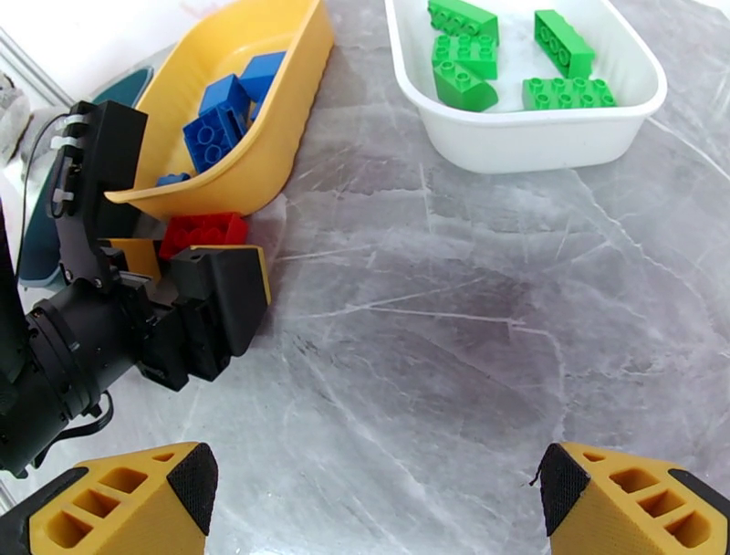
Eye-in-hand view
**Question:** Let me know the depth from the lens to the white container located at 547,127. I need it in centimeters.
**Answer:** about 16.2 centimeters

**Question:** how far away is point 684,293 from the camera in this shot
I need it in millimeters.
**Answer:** about 165 millimeters

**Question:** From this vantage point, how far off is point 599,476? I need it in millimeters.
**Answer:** about 67 millimeters

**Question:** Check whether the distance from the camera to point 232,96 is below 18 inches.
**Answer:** yes

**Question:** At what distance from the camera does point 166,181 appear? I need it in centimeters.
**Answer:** about 25.2 centimeters

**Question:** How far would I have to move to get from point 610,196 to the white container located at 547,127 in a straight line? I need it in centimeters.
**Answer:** about 7.2 centimeters

